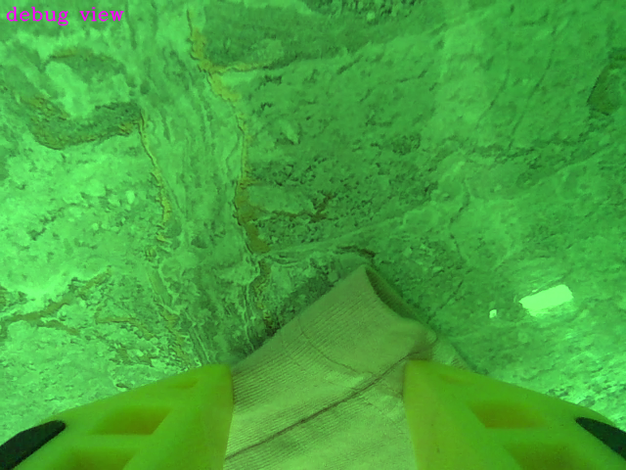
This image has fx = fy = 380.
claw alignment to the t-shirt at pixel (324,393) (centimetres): right 0.1; down 0.5
